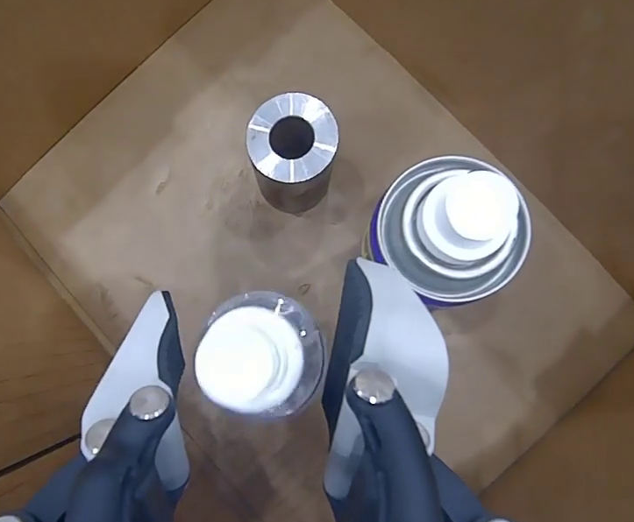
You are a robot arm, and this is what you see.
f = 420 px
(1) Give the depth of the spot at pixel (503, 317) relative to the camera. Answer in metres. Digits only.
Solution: 0.224
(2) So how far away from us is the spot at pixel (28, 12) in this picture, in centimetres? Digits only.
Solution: 15.6
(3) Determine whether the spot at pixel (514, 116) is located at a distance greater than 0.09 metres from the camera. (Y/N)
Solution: Y
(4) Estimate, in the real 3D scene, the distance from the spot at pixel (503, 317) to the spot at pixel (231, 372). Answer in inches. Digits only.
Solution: 6.6
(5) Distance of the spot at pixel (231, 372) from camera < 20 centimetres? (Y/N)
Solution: Y
